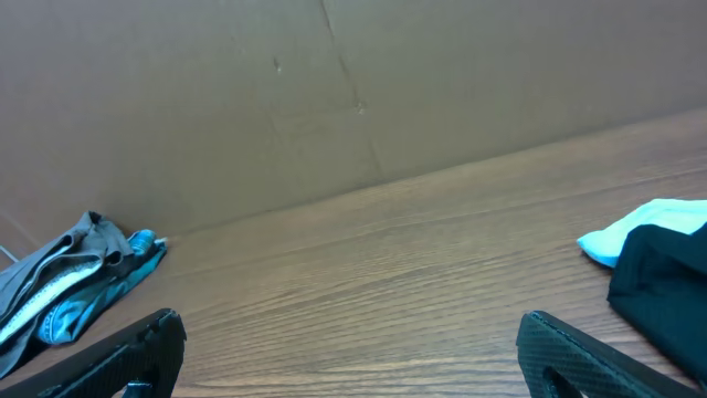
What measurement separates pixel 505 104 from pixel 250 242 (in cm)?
48.1

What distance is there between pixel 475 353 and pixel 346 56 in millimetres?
456

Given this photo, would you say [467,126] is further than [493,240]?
Yes

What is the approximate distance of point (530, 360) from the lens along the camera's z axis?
0.09 meters

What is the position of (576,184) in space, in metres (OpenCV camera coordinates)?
(0.291, -0.018, 0.458)

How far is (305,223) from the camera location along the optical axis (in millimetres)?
613

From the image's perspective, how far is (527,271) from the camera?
1.162 ft

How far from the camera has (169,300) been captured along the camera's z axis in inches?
20.95

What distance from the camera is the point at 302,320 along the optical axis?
39.7 centimetres

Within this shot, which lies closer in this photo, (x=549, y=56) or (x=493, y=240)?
(x=493, y=240)

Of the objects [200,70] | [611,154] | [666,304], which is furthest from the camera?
[200,70]

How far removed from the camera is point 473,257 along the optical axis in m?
0.40

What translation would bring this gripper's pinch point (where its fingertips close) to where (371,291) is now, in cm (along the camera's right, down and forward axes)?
(2.4, 7.1, 30.9)

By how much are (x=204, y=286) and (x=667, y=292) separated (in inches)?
20.90

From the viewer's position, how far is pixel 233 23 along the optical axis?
55.4 cm

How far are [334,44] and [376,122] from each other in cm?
14.0

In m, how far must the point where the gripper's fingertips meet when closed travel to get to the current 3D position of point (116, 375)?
0.05

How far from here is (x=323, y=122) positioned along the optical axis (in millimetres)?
619

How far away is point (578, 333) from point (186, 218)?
2.548ft

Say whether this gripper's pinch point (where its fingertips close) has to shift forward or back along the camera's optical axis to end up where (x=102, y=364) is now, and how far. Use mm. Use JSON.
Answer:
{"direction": "back", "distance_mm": 30}

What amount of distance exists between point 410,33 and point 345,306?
0.41 metres

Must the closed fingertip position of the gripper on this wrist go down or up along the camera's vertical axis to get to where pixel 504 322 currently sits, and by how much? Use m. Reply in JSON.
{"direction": "down", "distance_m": 0.074}

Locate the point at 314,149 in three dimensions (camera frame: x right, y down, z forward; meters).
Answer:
(-0.065, -0.086, 0.644)

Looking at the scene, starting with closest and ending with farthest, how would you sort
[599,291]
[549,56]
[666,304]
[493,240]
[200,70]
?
[666,304] < [599,291] < [493,240] < [549,56] < [200,70]

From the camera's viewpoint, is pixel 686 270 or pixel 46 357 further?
pixel 46 357

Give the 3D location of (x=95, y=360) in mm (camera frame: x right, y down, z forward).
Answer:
(-46, 30, 65)

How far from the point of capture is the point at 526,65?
1.783 ft
